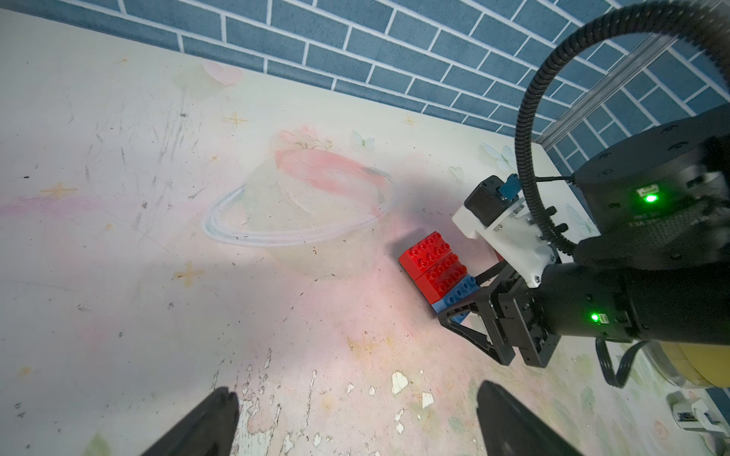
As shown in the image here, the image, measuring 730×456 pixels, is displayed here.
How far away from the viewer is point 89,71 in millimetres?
299

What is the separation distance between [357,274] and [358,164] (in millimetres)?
172

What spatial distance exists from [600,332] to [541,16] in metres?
0.534

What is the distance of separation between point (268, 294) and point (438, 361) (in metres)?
0.199

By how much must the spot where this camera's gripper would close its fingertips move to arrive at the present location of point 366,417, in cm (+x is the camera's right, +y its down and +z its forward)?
(0.9, 10.1, 14.3)

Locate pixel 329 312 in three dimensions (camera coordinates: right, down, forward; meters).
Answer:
(-0.029, 0.068, 0.270)

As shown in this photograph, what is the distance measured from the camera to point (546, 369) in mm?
345

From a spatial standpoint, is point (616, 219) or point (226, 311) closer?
point (616, 219)

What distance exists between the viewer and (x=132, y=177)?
0.261 m

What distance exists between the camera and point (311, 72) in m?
0.453

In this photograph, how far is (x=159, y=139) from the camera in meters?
0.292

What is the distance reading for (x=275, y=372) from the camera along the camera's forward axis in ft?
0.748

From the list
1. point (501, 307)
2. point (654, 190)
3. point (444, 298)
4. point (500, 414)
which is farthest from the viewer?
point (444, 298)

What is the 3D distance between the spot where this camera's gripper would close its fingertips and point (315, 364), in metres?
0.163

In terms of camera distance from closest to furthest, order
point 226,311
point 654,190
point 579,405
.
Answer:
point 654,190
point 226,311
point 579,405

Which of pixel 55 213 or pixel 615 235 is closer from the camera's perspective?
pixel 615 235

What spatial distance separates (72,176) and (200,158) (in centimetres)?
10.8

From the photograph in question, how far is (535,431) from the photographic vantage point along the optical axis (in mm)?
65

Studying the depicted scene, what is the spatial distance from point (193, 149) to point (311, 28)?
0.856 ft

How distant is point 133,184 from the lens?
0.258 metres

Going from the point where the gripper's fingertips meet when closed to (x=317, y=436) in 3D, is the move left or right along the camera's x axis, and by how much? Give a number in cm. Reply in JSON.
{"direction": "left", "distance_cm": 3.4}

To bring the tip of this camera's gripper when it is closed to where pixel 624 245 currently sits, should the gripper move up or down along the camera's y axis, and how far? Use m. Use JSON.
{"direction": "up", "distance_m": 0.050}

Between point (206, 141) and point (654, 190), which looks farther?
point (206, 141)

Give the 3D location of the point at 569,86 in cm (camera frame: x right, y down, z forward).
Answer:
(49.2, -34.2, 59.1)

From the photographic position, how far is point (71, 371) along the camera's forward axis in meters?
0.183

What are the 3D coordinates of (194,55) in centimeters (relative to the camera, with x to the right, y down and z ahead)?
(-25.3, -27.5, 39.9)

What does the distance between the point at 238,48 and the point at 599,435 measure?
72.4 centimetres
